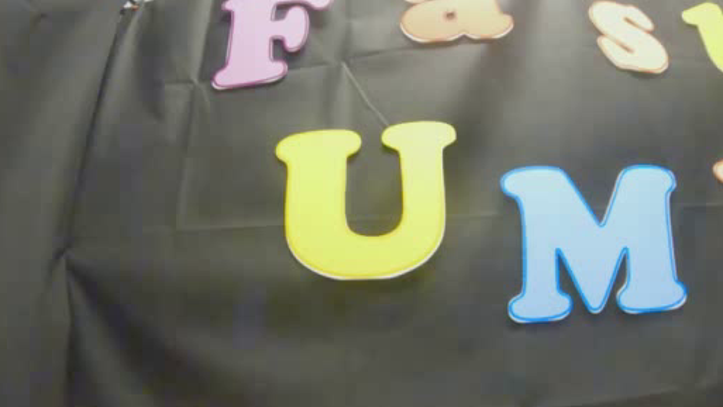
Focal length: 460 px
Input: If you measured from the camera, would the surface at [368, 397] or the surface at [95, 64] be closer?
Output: the surface at [368, 397]
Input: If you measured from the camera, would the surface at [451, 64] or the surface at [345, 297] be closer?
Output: the surface at [345, 297]
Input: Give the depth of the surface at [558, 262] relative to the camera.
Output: 80.0 centimetres
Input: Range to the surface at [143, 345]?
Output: 81.5 centimetres
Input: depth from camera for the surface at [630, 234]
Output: 78.5 centimetres
